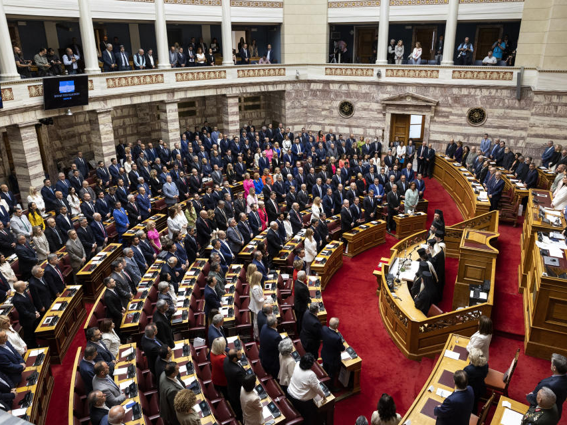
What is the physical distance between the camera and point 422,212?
49.2 ft

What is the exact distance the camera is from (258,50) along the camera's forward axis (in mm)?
24725

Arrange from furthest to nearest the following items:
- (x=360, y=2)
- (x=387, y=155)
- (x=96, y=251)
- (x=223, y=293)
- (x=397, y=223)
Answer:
(x=360, y=2), (x=387, y=155), (x=397, y=223), (x=96, y=251), (x=223, y=293)

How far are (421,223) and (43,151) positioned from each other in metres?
14.6

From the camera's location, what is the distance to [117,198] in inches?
520

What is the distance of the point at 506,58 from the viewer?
19936 mm

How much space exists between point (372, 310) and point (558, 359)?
5085 mm

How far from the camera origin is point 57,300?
8.85 m

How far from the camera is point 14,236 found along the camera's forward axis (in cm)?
1086

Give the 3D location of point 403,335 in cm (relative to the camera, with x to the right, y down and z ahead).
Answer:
(236, 242, 868)

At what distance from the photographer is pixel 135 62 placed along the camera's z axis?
18261mm

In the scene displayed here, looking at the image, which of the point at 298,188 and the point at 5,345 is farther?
the point at 298,188

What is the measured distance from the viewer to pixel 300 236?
12.4m

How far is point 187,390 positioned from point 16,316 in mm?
5134

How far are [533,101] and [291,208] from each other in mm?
11351

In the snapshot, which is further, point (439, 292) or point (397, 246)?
point (397, 246)

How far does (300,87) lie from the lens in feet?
75.0

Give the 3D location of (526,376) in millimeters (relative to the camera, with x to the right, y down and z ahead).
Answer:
(3926, 2644, 7120)

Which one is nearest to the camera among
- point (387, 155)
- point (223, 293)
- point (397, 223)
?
point (223, 293)

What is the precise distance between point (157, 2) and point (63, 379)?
1565 cm

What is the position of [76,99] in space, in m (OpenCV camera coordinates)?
(-7.17, -3.91, 15.54)

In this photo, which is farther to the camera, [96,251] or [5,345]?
[96,251]

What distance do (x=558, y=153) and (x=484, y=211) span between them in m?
5.13
